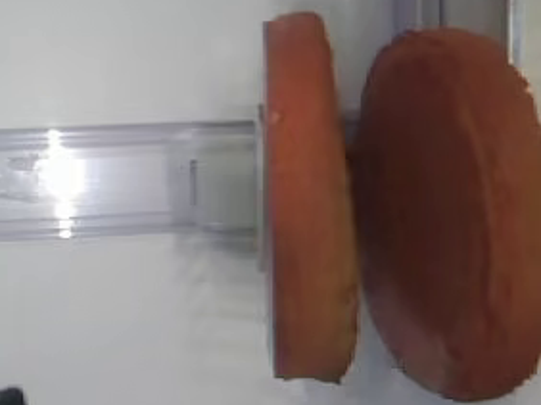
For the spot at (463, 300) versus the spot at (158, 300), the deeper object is the spot at (158, 300).
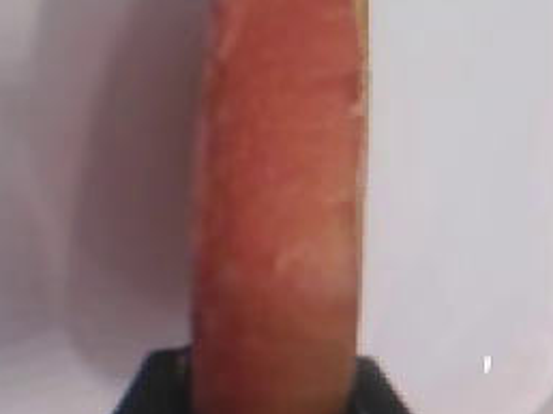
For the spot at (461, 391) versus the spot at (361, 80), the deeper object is the spot at (461, 391).
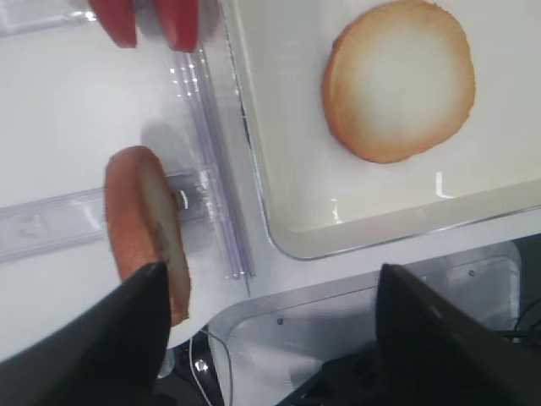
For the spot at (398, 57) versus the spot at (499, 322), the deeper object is the spot at (499, 322).
